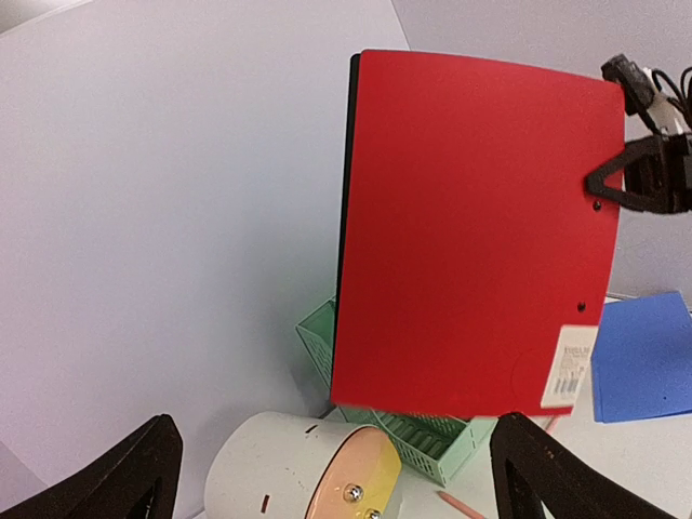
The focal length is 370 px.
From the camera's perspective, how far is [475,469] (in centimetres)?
50.7

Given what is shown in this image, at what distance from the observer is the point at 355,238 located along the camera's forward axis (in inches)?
11.83

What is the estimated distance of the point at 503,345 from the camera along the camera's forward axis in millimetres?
288

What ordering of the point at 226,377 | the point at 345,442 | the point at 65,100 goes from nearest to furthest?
the point at 345,442 < the point at 65,100 < the point at 226,377

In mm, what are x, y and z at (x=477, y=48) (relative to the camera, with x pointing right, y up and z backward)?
(316, 458, -695)

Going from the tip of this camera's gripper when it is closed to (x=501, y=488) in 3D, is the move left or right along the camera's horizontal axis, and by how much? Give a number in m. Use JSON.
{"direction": "right", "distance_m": 0.047}

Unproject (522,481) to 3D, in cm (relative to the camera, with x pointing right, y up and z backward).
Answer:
(5.0, -6.1, -7.7)

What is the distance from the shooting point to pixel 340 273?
30.4cm

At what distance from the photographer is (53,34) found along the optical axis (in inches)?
14.85

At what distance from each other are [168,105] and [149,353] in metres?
0.404

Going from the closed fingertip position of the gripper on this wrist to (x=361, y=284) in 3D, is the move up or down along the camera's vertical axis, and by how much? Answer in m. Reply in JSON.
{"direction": "up", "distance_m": 0.026}

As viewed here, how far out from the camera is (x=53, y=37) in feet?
1.241

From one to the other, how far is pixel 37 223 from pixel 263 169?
0.392 m

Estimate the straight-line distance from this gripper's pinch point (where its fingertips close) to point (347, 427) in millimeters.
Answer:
364

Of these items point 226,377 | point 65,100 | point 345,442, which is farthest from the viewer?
point 226,377

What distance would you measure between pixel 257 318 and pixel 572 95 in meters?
0.594

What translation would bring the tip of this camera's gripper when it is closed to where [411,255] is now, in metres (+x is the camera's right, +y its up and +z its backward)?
(0.061, 0.051, -0.201)

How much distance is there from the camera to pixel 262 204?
2.103ft

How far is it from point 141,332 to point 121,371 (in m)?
0.077

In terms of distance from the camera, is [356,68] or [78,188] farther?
[78,188]

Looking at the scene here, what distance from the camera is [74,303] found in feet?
1.513

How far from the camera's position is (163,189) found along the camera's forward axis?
1.748 ft

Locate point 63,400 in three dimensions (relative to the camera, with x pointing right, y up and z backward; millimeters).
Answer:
(-442, -240, -451)

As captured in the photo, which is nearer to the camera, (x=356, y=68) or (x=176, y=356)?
(x=356, y=68)

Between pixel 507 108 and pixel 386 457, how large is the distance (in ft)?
1.423

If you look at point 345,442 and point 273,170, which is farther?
point 273,170

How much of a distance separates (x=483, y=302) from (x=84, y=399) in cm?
60.1
